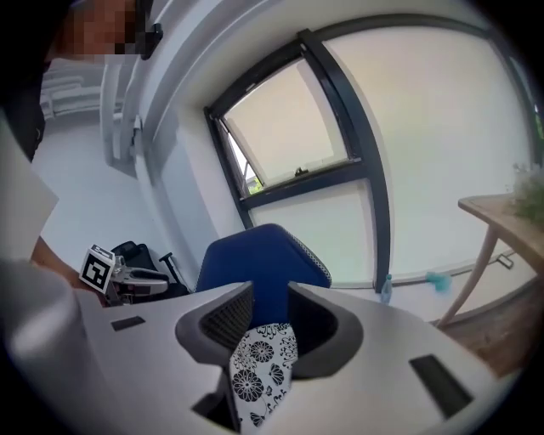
Between the surface at x=304, y=231 and the surface at x=354, y=291, the distance is 57 cm.
The surface at x=286, y=215 is at a depth of 86 cm.
The estimated depth of the surface at x=300, y=125 from the camera is 63 cm.
The actual distance between the surface at x=300, y=125 and the surface at x=352, y=184 is close to 44 cm.
